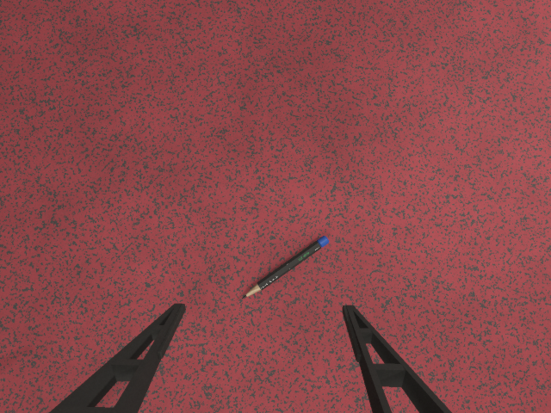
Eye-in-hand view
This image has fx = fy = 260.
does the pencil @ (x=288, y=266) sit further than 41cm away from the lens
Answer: No.
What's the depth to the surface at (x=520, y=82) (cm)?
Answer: It's roughly 24.4cm from the lens.
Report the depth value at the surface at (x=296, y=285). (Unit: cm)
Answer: Its depth is about 21.8cm.
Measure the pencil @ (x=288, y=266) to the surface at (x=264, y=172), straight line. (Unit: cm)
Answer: About 8.4cm.
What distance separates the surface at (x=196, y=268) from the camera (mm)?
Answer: Around 218mm.
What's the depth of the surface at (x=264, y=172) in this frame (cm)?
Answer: That's 22.9cm.
